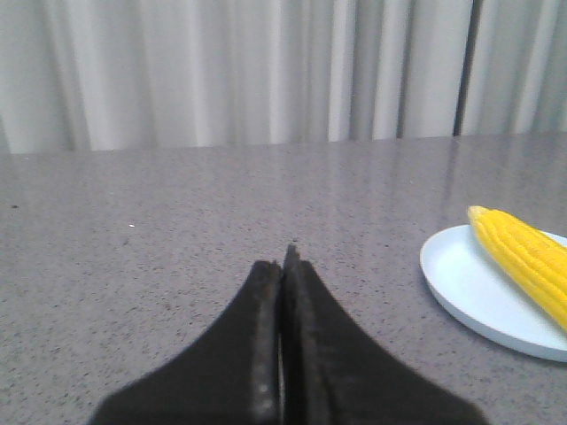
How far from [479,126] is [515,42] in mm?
158

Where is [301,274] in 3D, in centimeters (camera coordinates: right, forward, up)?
(0.4, 10.8, -2.0)

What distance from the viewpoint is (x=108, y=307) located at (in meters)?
0.370

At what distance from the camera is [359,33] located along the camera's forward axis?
745mm

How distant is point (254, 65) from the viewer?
0.735m

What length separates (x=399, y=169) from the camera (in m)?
0.663

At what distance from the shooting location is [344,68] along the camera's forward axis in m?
0.747

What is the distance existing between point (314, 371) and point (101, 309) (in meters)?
0.343

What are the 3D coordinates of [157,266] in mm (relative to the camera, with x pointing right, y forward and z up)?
(-124, 424, -72)

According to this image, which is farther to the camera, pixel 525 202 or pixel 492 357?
pixel 525 202

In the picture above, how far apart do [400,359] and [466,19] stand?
636 mm

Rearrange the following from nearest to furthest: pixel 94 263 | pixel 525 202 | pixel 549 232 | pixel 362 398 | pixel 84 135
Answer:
pixel 362 398 < pixel 94 263 < pixel 549 232 < pixel 525 202 < pixel 84 135

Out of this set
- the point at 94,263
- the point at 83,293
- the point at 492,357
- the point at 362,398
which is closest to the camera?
the point at 362,398

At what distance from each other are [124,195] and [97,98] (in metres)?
0.211

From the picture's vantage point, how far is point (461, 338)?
0.337m

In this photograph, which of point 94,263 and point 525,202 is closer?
point 94,263

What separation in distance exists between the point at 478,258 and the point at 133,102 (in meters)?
0.574

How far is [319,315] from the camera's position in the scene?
0.289 feet

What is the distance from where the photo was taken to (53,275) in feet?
1.352

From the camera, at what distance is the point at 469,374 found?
1.005 ft

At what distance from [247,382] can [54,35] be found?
2.462ft

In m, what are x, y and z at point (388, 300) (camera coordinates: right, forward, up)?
(0.090, 0.378, -0.094)

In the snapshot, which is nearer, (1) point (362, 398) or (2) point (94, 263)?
(1) point (362, 398)
